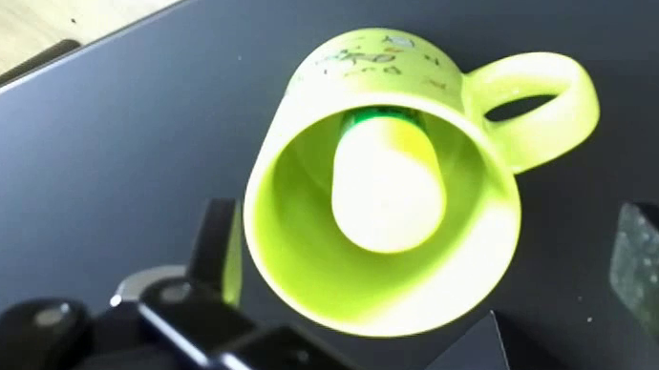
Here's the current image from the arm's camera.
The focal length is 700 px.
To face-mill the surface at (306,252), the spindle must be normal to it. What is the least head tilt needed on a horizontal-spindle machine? 4°
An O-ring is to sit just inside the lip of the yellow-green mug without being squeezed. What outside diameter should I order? 7.8 cm
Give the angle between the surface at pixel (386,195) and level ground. 32°
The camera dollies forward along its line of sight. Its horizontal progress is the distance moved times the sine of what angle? 25°
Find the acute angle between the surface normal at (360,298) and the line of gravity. 75°
